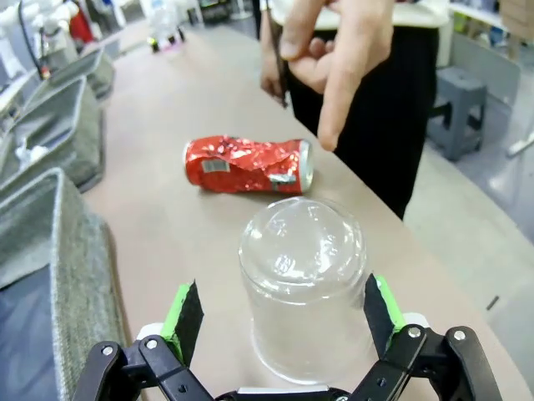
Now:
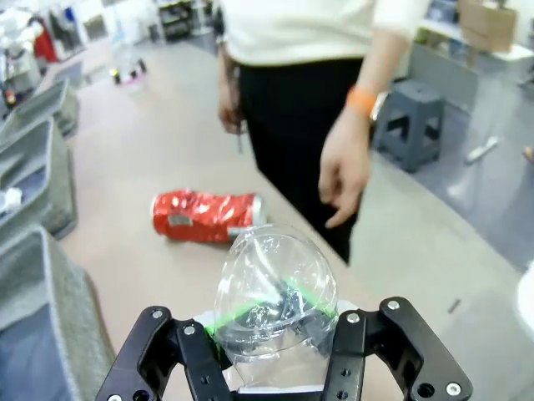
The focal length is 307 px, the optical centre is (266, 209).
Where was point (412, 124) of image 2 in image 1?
[455, 112]
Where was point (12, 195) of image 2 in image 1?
[38, 152]
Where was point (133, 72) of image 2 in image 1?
[172, 37]
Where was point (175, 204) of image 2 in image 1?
[211, 148]
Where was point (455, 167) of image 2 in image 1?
[496, 159]
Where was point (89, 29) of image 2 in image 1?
[126, 13]
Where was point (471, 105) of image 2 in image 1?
[512, 98]
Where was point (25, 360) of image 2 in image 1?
[28, 318]
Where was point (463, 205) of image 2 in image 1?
[504, 198]
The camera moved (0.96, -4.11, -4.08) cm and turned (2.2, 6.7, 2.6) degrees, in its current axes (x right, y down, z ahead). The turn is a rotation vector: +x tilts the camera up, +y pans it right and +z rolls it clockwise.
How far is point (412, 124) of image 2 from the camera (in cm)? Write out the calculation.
Match in image 1: (455, 112)
Lens distortion: too large to triangulate
Depth by eye ~ 165.5 cm
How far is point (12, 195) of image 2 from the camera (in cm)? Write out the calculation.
Match in image 1: (38, 152)
Lens distortion: too large to triangulate
Depth by eye ~ 43.9 cm
